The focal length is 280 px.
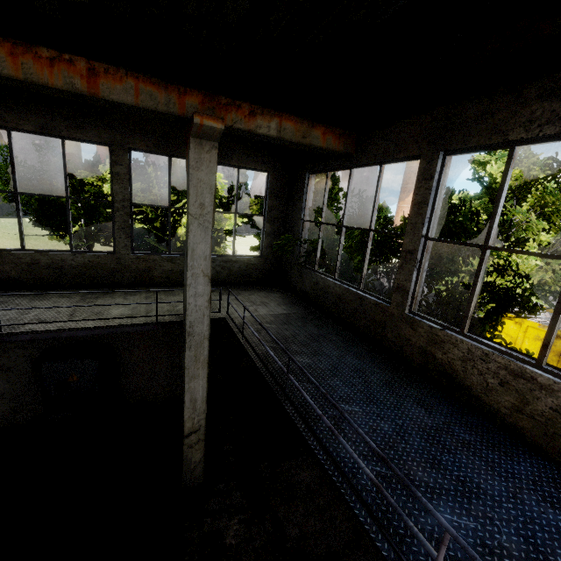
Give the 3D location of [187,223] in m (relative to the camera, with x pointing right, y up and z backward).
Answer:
(-1.70, 1.03, -5.12)

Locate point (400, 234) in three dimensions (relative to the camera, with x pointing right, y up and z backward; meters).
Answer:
(2.17, 0.83, -5.08)

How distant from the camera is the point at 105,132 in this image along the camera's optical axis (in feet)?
21.5

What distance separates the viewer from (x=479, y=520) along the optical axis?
96.2 inches

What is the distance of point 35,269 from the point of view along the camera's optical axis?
262 inches

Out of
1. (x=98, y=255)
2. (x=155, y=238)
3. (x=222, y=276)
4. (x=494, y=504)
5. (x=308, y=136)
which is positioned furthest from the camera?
(x=155, y=238)

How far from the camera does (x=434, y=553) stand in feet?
5.89

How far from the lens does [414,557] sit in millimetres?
2123

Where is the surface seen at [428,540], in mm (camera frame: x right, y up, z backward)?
(1182, -2079, -2244)

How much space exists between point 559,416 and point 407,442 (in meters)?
1.67

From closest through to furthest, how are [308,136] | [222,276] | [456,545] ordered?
[456,545]
[308,136]
[222,276]

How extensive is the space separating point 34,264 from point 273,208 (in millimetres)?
6282

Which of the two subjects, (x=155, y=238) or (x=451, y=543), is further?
(x=155, y=238)

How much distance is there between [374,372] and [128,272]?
6.55 meters

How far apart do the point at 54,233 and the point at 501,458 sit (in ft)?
78.6

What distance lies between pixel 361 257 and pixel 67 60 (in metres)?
8.52

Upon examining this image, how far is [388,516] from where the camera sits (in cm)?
239

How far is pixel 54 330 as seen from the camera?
4.98m

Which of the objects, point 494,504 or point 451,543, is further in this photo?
point 494,504

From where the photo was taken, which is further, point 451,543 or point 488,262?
point 488,262

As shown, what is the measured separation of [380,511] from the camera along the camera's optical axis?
95.7 inches

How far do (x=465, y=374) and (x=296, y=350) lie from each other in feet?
8.52

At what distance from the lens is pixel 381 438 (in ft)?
10.7
